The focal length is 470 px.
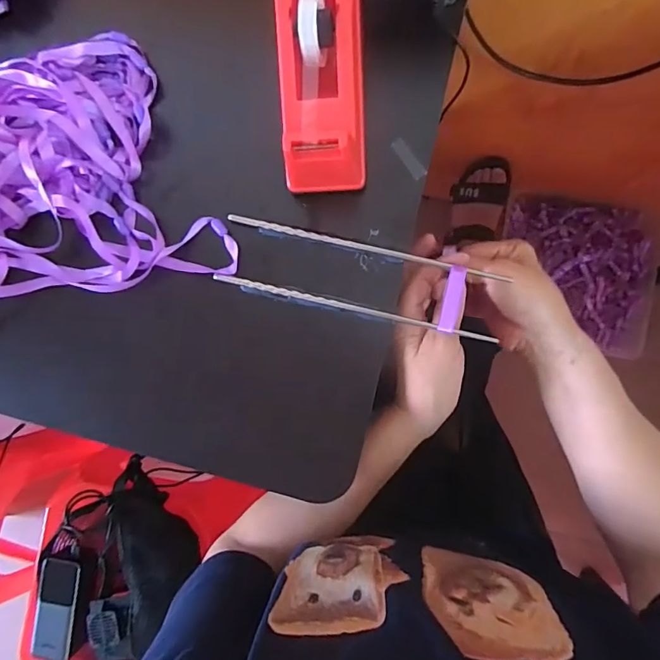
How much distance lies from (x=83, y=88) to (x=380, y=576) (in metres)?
0.433

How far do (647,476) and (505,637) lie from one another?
16.6 cm

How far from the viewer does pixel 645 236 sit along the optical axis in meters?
0.948

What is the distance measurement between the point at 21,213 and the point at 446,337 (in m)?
0.365

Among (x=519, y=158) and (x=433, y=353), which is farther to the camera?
(x=519, y=158)

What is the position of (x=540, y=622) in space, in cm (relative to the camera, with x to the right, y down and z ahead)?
(13.2, 18.3, 29.4)

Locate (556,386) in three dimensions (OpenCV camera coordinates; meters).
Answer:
(0.182, 0.045, 0.376)

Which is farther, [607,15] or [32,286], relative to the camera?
[607,15]

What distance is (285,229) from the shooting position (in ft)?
1.217

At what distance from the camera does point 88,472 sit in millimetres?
719

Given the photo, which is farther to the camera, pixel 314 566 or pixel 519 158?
pixel 519 158

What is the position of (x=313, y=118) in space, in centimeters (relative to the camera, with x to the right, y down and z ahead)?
(-1.1, -13.9, 30.8)

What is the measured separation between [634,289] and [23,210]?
1030 millimetres

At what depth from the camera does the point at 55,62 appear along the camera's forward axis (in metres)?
0.386

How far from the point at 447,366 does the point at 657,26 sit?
461 millimetres

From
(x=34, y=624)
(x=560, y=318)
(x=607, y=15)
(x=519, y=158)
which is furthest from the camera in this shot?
(x=519, y=158)

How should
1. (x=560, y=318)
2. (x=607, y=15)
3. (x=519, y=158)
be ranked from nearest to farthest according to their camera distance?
(x=560, y=318), (x=607, y=15), (x=519, y=158)

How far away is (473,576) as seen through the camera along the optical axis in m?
0.331

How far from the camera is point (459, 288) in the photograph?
13.59 inches

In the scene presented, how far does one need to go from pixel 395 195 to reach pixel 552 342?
0.549ft

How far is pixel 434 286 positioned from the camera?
37.7 centimetres

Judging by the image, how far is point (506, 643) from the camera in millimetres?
278

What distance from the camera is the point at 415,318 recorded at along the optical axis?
14.44 inches
